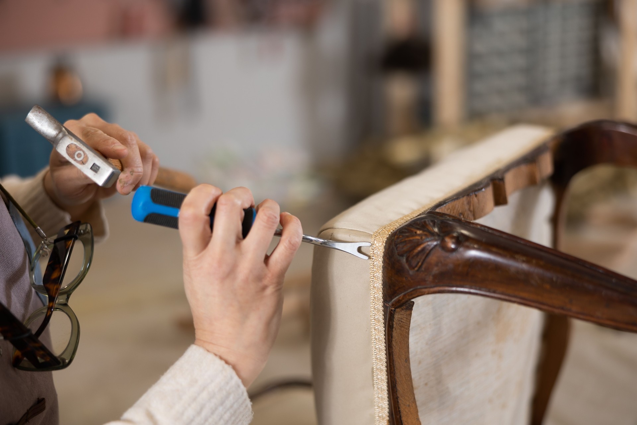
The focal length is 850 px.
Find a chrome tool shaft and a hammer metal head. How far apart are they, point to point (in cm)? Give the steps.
Chrome tool shaft: pixel (333, 244), depth ≈ 69.2 cm
Hammer metal head: pixel (72, 147), depth ≈ 70.5 cm
Offset in the image plane ≈ 22.9 cm
Depth offset = 70.5 − 69.2 = 1.3 cm
Straight-line distance = √(offset in the image plane² + depth offset²) = √(22.9² + 1.3²) = 22.9 cm
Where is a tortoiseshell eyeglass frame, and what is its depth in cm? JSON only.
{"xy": [56, 289], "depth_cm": 71.1}
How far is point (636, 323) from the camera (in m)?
0.597
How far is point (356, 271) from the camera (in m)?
0.695
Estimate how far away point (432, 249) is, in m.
0.618
